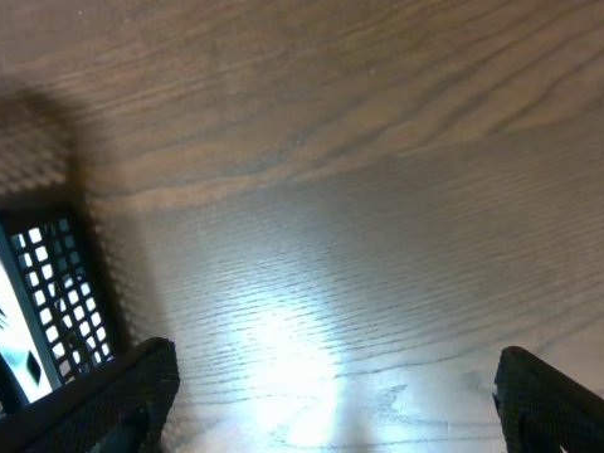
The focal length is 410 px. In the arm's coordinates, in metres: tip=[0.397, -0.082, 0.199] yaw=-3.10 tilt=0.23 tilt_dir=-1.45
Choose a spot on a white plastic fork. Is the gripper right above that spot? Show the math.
White plastic fork: at (14, 350)
Where the gripper would land: (340, 216)
Gap right in the picture ≈ -0.260 m
Gap up in the picture ≈ -0.111 m
Picture right, in the arm's axes = (cos(yaw), sin(yaw)) = (cos(-3.10), sin(-3.10)) = (-0.999, -0.042)
Picture up, in the arm's axes = (-sin(yaw), cos(yaw)) = (0.042, -0.999)
Move = gap right · picture right + gap up · picture up = -0.260 · (-0.999, -0.042) + (-0.111) · (0.042, -0.999) = (0.255, 0.122) m
New position = tip + move = (0.397, -0.082) + (0.255, 0.122) = (0.652, 0.040) m
Distance to move = √(0.255² + 0.122²) = 0.283 m
Lined up (within 0.02 m)? 0.283 ≥ 0.02, so no
